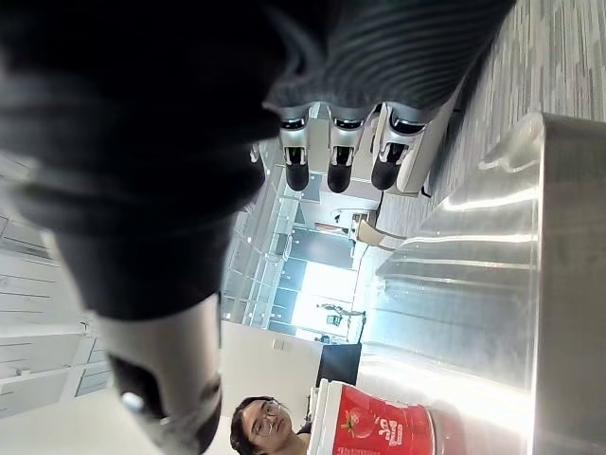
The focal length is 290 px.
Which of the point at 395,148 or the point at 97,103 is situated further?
the point at 395,148

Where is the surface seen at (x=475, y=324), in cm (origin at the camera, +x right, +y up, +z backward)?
(10.6, -5.0, -16.8)

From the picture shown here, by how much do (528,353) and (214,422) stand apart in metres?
0.12

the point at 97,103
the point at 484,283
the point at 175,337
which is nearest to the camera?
the point at 97,103

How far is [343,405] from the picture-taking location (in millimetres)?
198

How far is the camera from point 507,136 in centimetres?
16.9

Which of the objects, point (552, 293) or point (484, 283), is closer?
point (552, 293)

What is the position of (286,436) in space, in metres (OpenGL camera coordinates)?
(-0.036, -0.746, -1.085)

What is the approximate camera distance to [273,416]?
3.524 feet

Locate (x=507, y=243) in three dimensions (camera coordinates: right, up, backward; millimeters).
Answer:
(109, -2, -148)

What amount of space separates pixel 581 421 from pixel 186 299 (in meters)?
0.14

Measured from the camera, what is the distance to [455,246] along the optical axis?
218mm

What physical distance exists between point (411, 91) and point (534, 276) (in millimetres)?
98

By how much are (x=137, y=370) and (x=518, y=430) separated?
14.4 centimetres

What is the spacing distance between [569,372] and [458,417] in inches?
3.42

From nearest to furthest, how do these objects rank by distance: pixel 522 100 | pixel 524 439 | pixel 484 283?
pixel 524 439 < pixel 484 283 < pixel 522 100

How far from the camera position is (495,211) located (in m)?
0.17

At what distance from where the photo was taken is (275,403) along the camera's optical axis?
1.11m

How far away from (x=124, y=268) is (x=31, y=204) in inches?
0.71

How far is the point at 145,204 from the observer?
49 millimetres

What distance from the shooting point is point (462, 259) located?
20.3 centimetres

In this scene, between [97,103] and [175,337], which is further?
[175,337]

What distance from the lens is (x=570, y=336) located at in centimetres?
10.7
